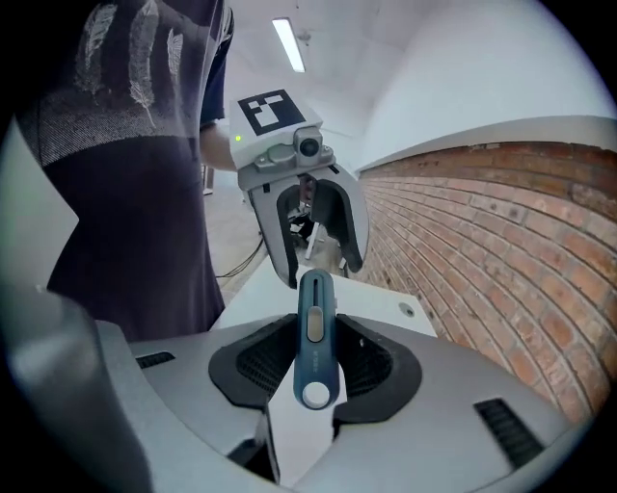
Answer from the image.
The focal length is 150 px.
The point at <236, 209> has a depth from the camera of 317 cm.
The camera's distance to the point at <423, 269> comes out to 58 cm.
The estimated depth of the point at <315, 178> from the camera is 14 cm.
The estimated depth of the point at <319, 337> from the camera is 9 cm.
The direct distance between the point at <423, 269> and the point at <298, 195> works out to 71 cm.
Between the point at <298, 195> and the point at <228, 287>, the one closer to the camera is the point at <298, 195>.
